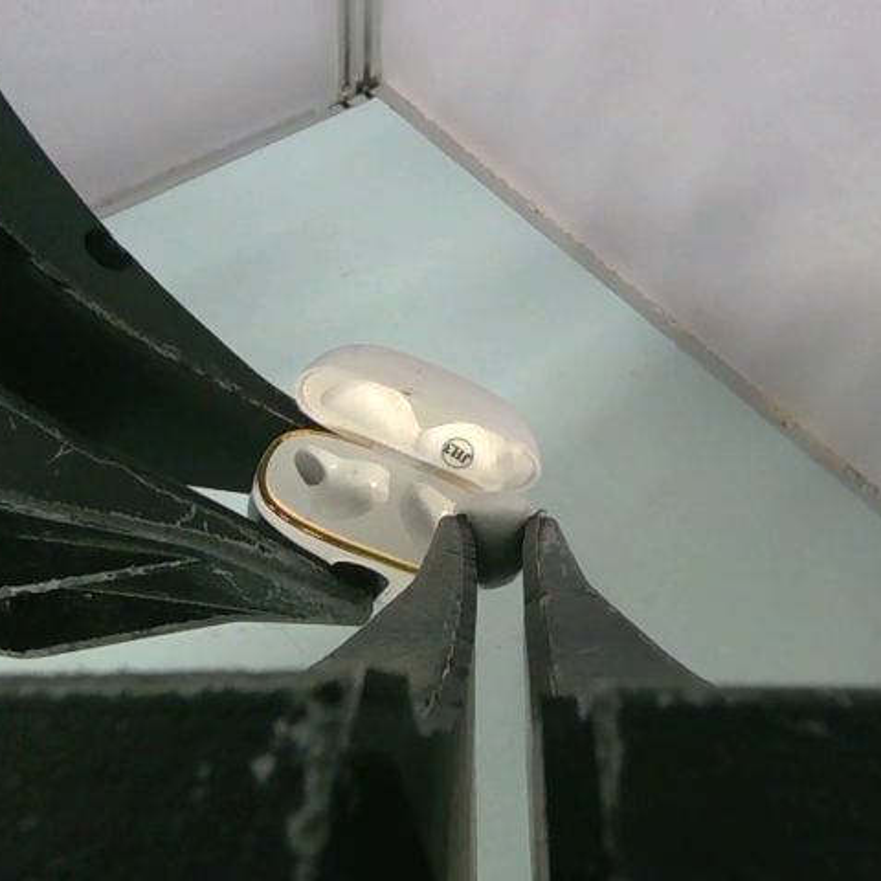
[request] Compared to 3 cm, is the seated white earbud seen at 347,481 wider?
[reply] no
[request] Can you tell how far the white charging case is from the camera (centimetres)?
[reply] 16.2 cm
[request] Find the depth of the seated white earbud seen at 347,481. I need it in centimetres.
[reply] 15.6 cm
